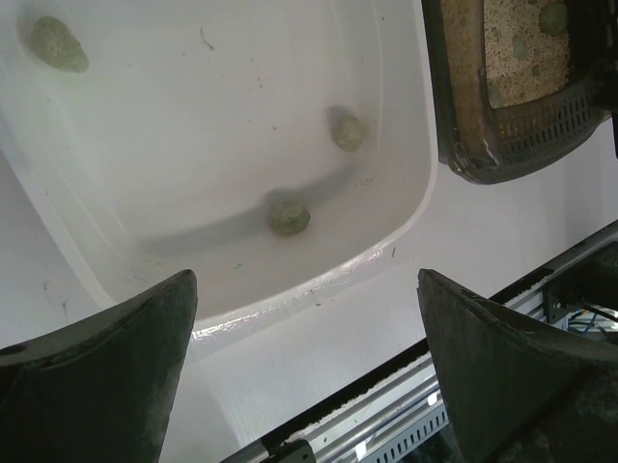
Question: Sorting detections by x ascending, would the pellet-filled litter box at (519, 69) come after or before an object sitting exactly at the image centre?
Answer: after

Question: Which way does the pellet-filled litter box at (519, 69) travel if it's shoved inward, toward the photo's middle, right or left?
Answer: left

